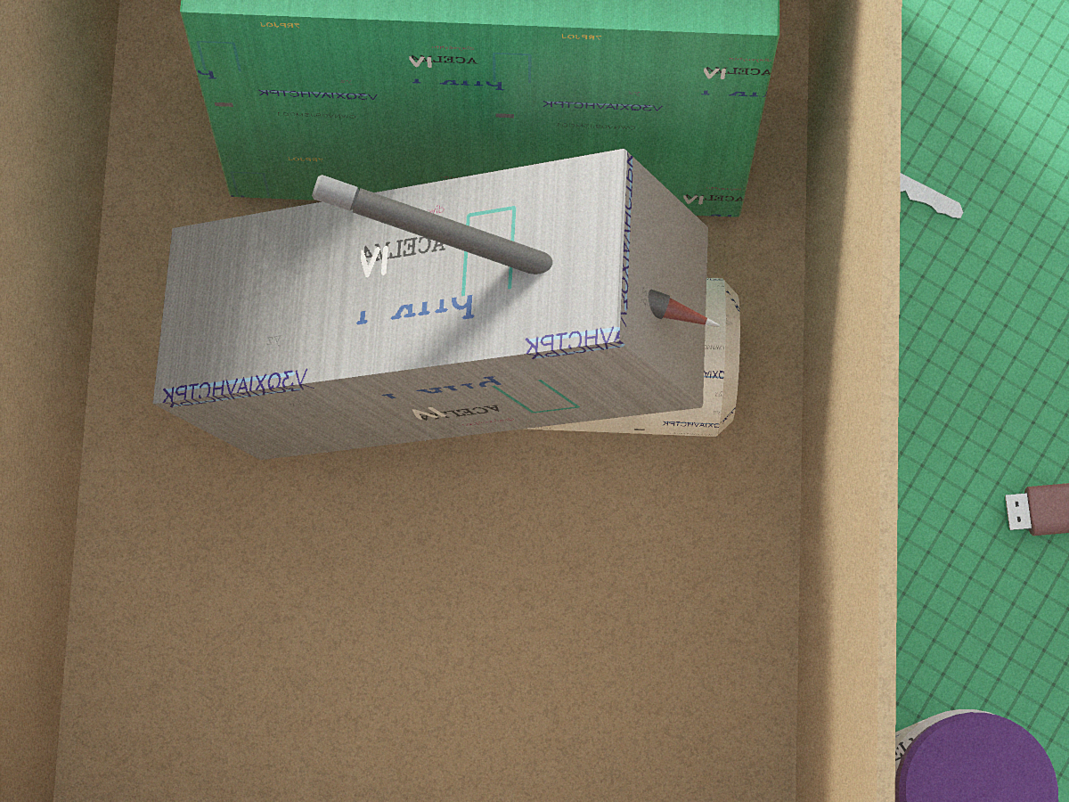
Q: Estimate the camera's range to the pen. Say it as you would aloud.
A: Seventy-eight centimetres.
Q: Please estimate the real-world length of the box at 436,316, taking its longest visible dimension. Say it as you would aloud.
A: Twenty centimetres.
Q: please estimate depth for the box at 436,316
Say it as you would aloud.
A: Eighty centimetres.
